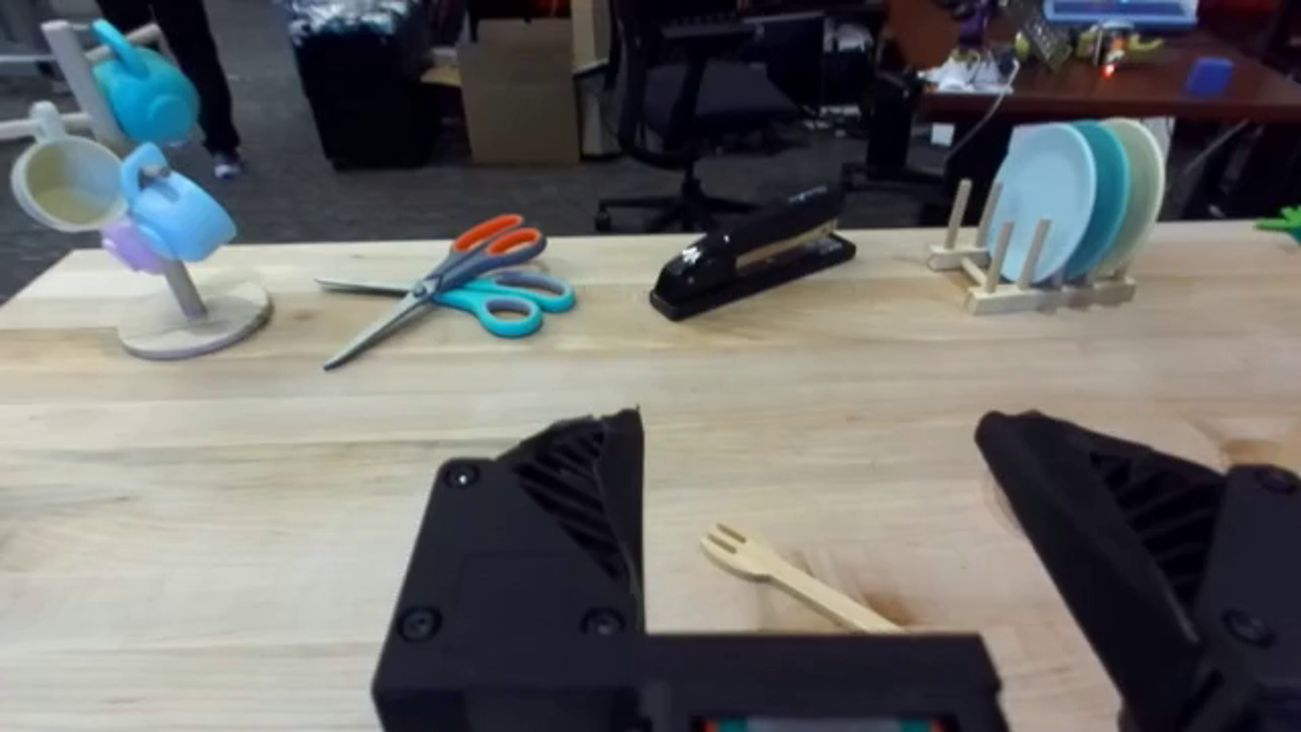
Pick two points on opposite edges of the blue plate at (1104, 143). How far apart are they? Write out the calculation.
True size: about 9.3 cm
Edge pixels: (1095, 262), (1103, 126)
Apparent size = sqrt((1103 - 1095)^2 + (262 - 126)^2) = 136 px
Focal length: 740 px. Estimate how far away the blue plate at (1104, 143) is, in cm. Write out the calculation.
Depth = focal length * true size / apparent size = 740 * 9.3 / 136 = 50.6 cm
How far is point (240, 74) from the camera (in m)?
4.22
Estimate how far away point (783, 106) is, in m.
2.10
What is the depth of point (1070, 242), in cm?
50.6
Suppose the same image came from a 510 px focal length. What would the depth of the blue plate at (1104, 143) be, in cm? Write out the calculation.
Depth = focal length * true size / apparent size = 510 * 9.3 / 136 = 34.9 cm
